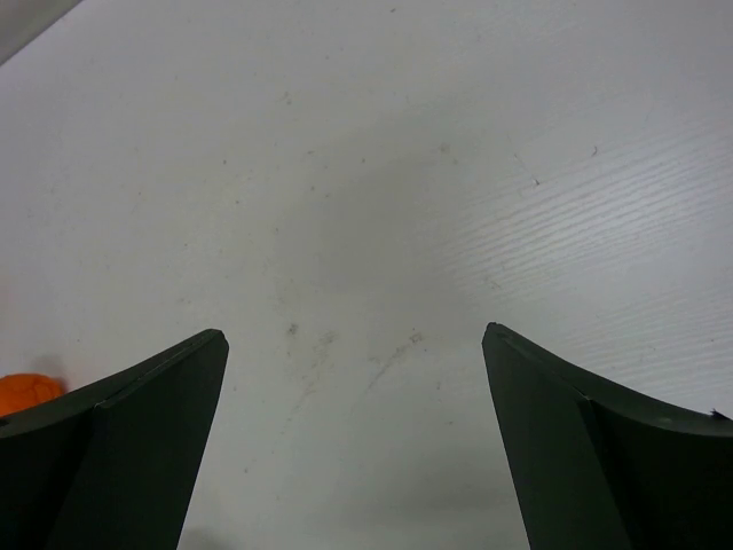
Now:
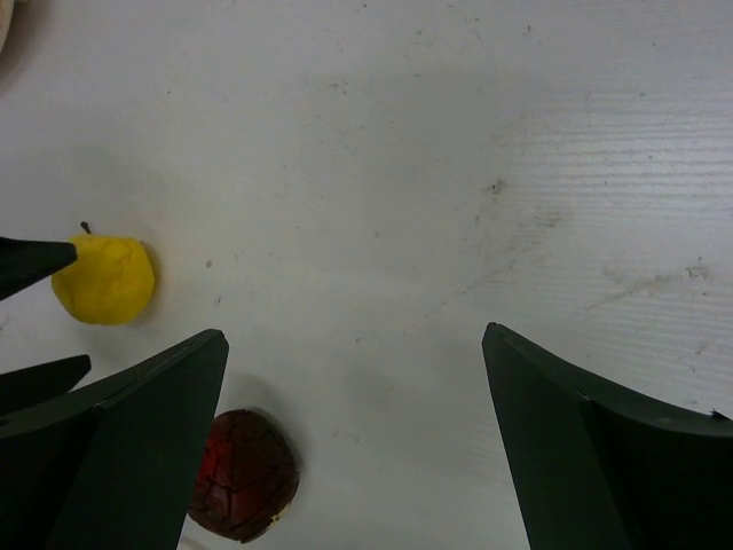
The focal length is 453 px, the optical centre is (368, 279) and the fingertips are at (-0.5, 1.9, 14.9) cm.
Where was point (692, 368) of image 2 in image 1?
[439, 400]
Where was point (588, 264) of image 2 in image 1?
[359, 357]
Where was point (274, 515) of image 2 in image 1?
out of view
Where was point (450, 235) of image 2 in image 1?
[277, 371]
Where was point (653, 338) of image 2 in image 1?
[411, 390]
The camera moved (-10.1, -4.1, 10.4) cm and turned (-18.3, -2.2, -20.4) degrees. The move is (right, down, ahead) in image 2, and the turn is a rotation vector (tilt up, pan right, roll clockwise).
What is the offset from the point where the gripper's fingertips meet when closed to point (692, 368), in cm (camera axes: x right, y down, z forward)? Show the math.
In image 1: (439, 400)
Lens distortion: small
Without the rotation = (439, 400) rotated by (18.3, 2.2, 20.4) degrees = (433, 275)
Parallax in x = 433 − 692 = -259 px
Pixels from centre = 433 − 368 = 65 px
Depth = (focal length × move right − pixels from centre × move ahead) ÷ parallax = (453 × (-10.1) − 65 × 10.4) ÷ (-259) = (-4575.3 − 676) ÷ (-259) = -5251.3 ÷ (-259) = 20.3 cm
Right of the camera ≈ 14.8 cm
Down from the camera ≈ 4.1 cm
From the fingertips = (right, down, depth) − fingertips = (14.8, 4.1, 20.3) − (-0.5, 1.9, 14.9) = (15.3, 2.2, 5.4) cm
Would the fingertips close on that exact spot? no
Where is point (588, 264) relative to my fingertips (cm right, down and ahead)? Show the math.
In image 1: (359, 357)
Lens distortion: small
Without the rotation = (359, 357) rotated by (18.3, 2.2, 20.4) degrees = (375, 209)
Parallax in x = 375 − 588 = -213 px
Pixels from centre = 375 − 368 = 7 px
Depth = (focal length × move right − pixels from centre × move ahead) ÷ parallax = (453 × (-10.1) − 7 × 10.4) ÷ (-213) = (-4575.3 − 72.8) ÷ (-213) = -4648.1 ÷ (-213) = 21.8 cm
Right of the camera = (x − centre x) × depth ÷ focal length = (588 − 368) × 21.8 ÷ 453 = 10.6 cm
Down from the camera = (y − centre y) × depth ÷ focal length = (264 − 279) × 21.8 ÷ 453 = -0.7 cm
From the fingertips = (right, down, depth) − fingertips = (10.6, -0.7, 21.8) − (-0.5, 1.9, 14.9) = (11.1, -2.6, 6.9) cm
Would the fingertips close on that exact spot? no
